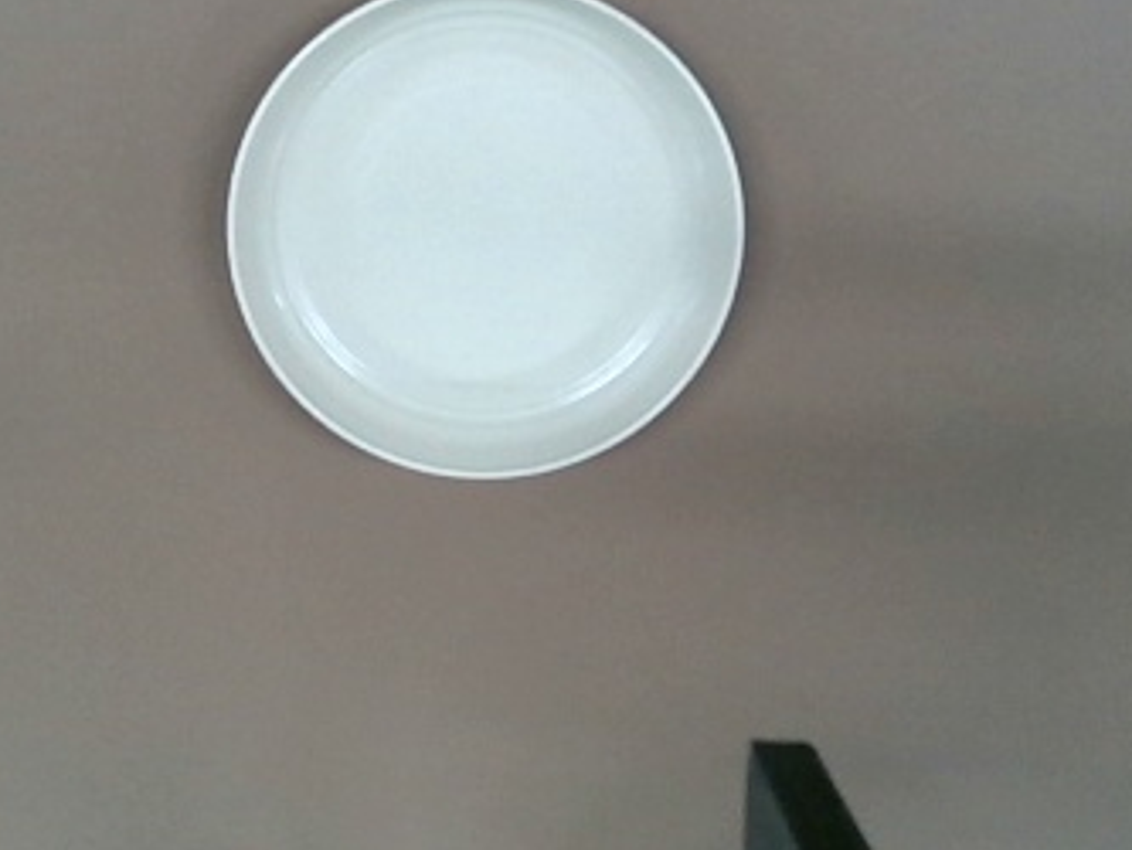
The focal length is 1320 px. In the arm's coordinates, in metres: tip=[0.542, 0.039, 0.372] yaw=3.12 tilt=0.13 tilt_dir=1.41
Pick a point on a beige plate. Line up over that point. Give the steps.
Beige plate: at (491, 226)
Spot straight below the gripper: (437, 214)
Gap right in the picture ≈ 0.021 m
Gap up in the picture ≈ -0.005 m
Picture right, in the arm's axes = (cos(yaw), sin(yaw)) = (cos(3.12), sin(3.12)) = (-1.000, 0.022)
Picture up, in the arm's axes = (-sin(yaw), cos(yaw)) = (-0.022, -1.000)
Move = gap right × picture right + gap up × picture up = 0.021 × (-1.000, 0.022) + (-0.005) × (-0.022, -1.000) = (-0.021, 0.005) m
Target = tip + move = (0.542, 0.039) + (-0.021, 0.005) = (0.521, 0.044) m
Distance to move = √((-0.021)² + 0.005²) = 0.022 m
Lined up already (within 0.02 m)? 0.022 ≥ 0.02, so no
